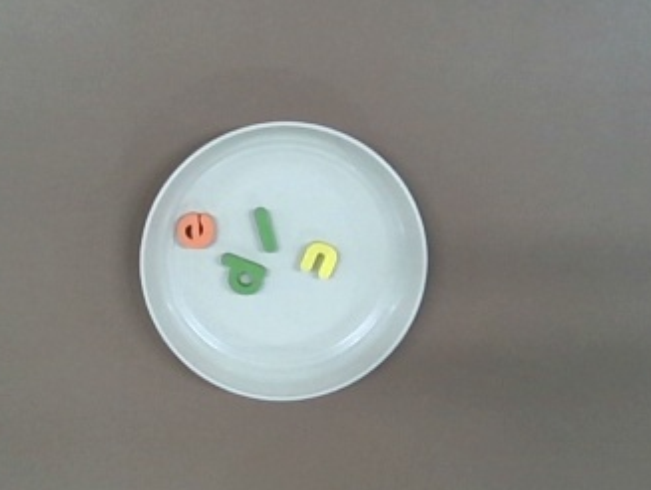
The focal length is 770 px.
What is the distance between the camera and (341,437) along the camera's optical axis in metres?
0.59

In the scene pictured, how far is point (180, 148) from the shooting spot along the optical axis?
530 millimetres

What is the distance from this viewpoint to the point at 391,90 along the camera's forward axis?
0.54 m

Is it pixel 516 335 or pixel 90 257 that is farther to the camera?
pixel 516 335

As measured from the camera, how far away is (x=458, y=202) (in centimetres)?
55.7

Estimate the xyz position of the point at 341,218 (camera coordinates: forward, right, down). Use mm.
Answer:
(546, 10, -19)

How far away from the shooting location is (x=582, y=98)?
1.805ft

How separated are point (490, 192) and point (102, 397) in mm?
321

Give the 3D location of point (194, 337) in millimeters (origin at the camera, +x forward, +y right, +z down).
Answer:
(549, -95, 67)

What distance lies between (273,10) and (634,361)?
37.0 centimetres

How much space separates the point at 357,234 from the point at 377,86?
0.10m

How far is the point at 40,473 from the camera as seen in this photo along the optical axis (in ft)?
1.87

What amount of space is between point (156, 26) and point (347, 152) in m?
0.15

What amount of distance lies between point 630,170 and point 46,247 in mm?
419

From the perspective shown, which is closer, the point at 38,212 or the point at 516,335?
the point at 38,212

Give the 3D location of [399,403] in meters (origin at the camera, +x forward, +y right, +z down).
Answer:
(0.585, 0.055, 0.119)

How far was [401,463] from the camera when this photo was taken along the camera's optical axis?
59.6cm

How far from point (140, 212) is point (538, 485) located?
0.37 metres

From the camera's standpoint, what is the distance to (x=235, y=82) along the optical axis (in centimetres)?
52.4

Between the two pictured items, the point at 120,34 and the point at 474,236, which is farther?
the point at 474,236

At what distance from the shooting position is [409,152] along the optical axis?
546 millimetres
